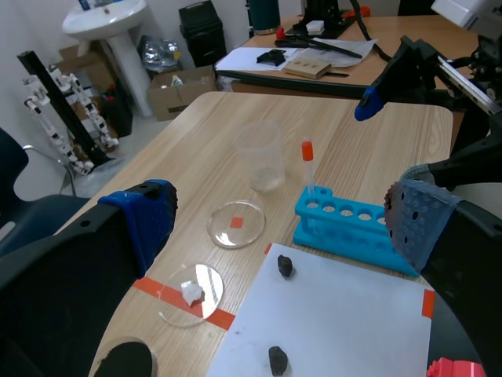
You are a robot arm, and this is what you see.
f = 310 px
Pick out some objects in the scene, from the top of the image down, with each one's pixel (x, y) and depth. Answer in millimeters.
1. white sink: [112, 23]; 1907 mm
2. black trash bin: [201, 26]; 2277 mm
3. red plastic part: [280, 31]; 970 mm
4. white paper sheet: [241, 58]; 949 mm
5. white paper sheet: [338, 60]; 814 mm
6. cardboard box: [94, 68]; 2139 mm
7. cardboard box: [314, 69]; 768 mm
8. cardboard box: [167, 102]; 2266 mm
9. clear plastic cup: [259, 147]; 530 mm
10. test tube: [307, 154]; 352 mm
11. blue chair: [33, 221]; 1029 mm
12. clear petri dish: [236, 225]; 486 mm
13. blue test tube rack: [343, 228]; 370 mm
14. black rock: [284, 263]; 399 mm
15. white crumpled piece: [192, 292]; 402 mm
16. clear petri dish: [172, 309]; 402 mm
17. white paper sheet: [329, 317]; 358 mm
18. black rock: [278, 358]; 321 mm

